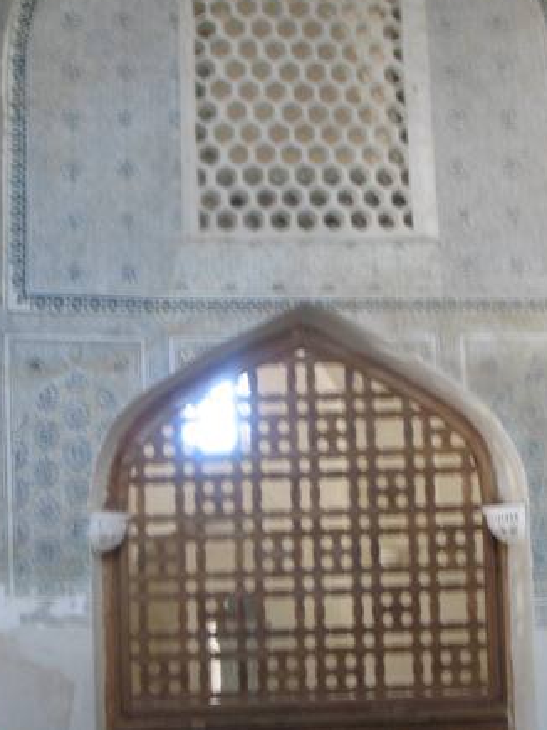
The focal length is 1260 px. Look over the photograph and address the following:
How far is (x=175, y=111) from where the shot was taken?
5.79 m

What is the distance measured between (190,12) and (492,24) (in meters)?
1.43

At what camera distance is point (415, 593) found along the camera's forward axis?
18.5 ft

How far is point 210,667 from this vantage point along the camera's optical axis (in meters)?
5.57

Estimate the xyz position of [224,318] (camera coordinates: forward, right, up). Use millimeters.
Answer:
(5529, -217, 203)

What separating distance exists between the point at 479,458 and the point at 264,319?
1.18 meters

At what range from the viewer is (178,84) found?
5819 mm

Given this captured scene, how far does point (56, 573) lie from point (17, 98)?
6.99 feet

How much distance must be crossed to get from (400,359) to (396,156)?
3.20ft

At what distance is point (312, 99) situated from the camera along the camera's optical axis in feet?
19.4

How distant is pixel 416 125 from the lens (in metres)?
5.89

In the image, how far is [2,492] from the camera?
17.2 ft

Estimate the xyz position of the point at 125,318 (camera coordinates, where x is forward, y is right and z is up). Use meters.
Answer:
(5.47, -0.64, 0.20)

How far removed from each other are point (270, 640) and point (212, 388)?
46.1 inches

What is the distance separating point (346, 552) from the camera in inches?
223

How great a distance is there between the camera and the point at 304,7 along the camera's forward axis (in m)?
6.04

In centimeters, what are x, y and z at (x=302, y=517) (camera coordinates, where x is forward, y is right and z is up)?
(566, 13, -69)

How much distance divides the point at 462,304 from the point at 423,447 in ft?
2.21
